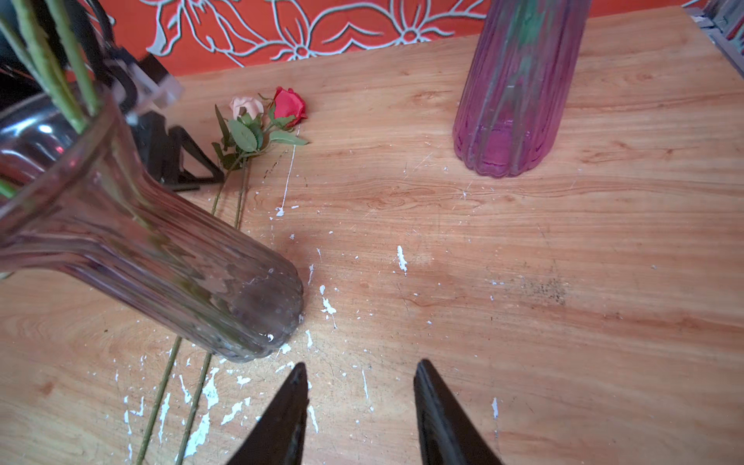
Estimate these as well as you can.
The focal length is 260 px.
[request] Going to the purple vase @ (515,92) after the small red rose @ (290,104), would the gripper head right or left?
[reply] right
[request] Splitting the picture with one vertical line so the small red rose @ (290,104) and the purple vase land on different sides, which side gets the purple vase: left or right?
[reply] right
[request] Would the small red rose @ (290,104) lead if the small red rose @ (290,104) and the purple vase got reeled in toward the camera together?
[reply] no
